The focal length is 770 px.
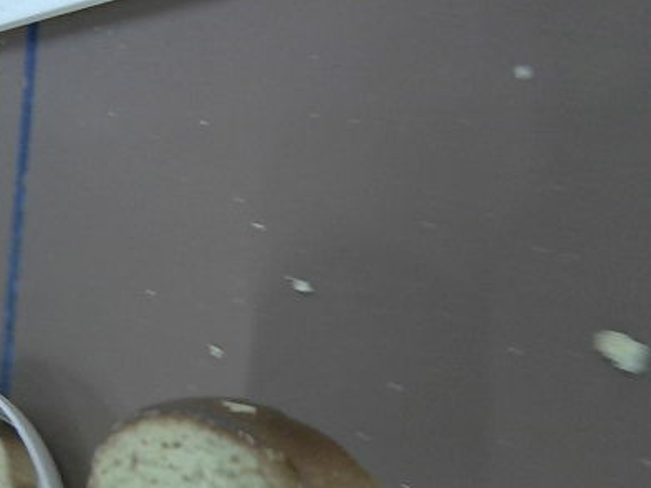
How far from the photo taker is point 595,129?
0.290 m

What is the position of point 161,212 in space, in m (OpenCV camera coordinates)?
(-0.085, -0.016, 0.393)

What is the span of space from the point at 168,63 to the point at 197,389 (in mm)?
170

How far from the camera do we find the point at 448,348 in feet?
1.007

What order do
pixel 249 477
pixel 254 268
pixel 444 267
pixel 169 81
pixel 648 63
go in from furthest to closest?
pixel 169 81, pixel 254 268, pixel 444 267, pixel 648 63, pixel 249 477

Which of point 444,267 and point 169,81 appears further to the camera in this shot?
point 169,81

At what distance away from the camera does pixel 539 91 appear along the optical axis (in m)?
0.303

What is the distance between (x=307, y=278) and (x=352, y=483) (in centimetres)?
19.1

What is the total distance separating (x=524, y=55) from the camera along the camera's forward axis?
307mm

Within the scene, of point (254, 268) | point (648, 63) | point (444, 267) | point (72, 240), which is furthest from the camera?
point (72, 240)

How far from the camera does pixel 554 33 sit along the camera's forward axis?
30.3 cm

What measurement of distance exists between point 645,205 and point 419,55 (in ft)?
0.362

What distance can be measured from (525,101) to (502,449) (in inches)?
5.24

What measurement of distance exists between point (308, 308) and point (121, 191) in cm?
13.6

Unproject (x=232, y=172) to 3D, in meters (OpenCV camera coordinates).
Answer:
(-0.045, -0.035, 0.372)

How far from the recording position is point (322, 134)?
0.349 m

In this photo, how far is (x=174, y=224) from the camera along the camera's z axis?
1.272ft

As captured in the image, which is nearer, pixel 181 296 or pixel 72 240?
pixel 181 296

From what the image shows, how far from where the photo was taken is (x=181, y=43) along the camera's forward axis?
0.399 m

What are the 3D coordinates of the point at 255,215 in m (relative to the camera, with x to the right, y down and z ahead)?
(-0.033, -0.013, 0.362)

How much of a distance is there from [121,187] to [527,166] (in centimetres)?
21.6

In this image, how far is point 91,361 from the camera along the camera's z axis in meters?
0.406

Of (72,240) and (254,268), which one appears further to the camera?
(72,240)
